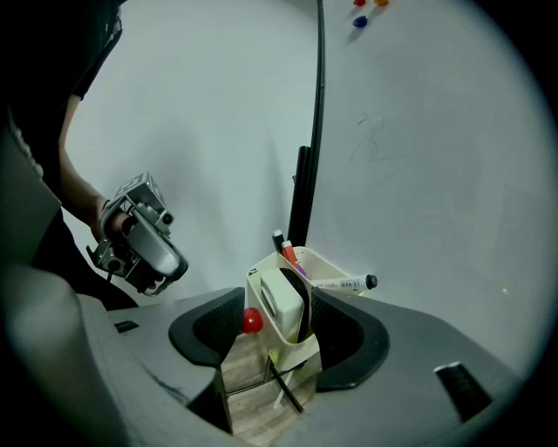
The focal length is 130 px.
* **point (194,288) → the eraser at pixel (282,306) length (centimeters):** 71.5
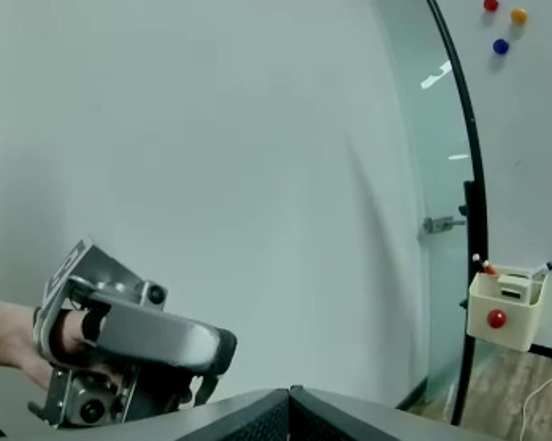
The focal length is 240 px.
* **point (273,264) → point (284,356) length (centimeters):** 29.5
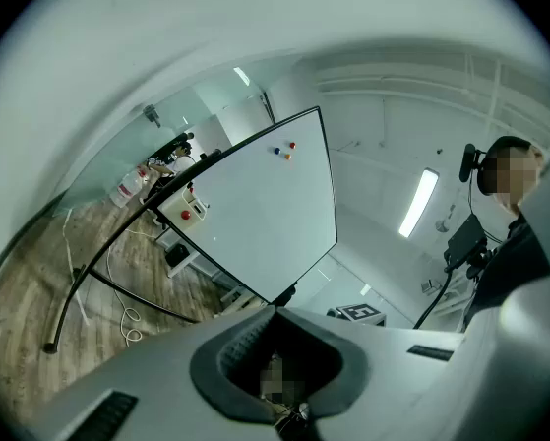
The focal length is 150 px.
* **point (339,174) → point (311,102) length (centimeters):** 174.9
